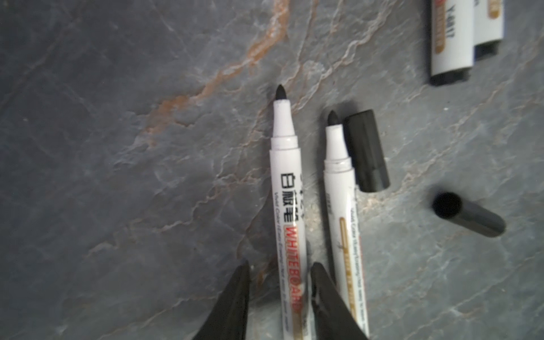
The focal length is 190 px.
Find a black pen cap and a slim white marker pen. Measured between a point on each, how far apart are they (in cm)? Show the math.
Black pen cap: pixel (363, 143), depth ≈ 8.7 cm
Slim white marker pen: pixel (286, 163), depth ≈ 8.1 cm
Gap across the image ≈ 3.6 cm
Depth gap = 8.7 - 8.1 = 0.6 cm
Straight-line distance = sqrt(gap across the image^2 + depth gap^2) = sqrt(3.6^2 + 0.6^2) = 3.6 cm
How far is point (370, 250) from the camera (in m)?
0.106
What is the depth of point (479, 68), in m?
0.099
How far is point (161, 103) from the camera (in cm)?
8.2
